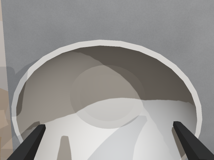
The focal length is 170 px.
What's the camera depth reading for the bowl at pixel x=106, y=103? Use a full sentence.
The image puts the bowl at pixel x=106, y=103 at a depth of 5.9 inches.
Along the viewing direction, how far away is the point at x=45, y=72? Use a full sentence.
In this image, the depth of the point at x=45, y=72 is roughly 4.3 inches.
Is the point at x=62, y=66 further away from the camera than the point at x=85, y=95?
no
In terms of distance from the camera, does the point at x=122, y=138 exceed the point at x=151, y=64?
yes
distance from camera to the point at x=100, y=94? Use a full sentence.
Measured from the camera, the point at x=100, y=94 is 5.7 inches away.
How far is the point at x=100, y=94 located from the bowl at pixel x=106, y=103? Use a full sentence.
A string stretched from the point at x=100, y=94 to the bowl at pixel x=106, y=103 would measure 0.4 inches.
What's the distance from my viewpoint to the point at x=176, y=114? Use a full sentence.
In this image, the depth of the point at x=176, y=114 is roughly 4.9 inches.
